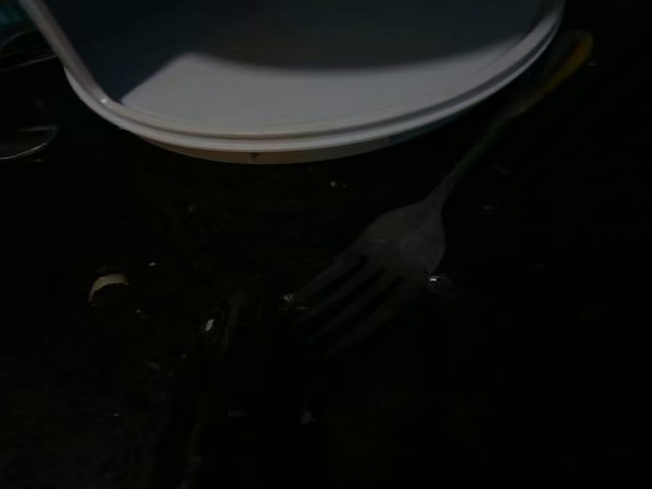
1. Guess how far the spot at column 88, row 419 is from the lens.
The spot at column 88, row 419 lies at roughly 10.6 centimeters from the camera.
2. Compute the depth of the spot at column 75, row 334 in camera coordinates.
The distance between the lens and the spot at column 75, row 334 is 12.3 centimeters.
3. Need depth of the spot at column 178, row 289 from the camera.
Looking through the camera, the spot at column 178, row 289 is about 12.6 centimeters away.
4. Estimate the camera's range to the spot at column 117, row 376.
The camera is separated from the spot at column 117, row 376 by 11.2 centimeters.
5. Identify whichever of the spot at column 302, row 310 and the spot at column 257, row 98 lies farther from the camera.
Comparing the spot at column 257, row 98 and the spot at column 302, row 310, the more distant object is the spot at column 257, row 98.
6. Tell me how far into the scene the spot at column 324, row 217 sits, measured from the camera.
The camera's distance to the spot at column 324, row 217 comes out to 13.7 centimeters.
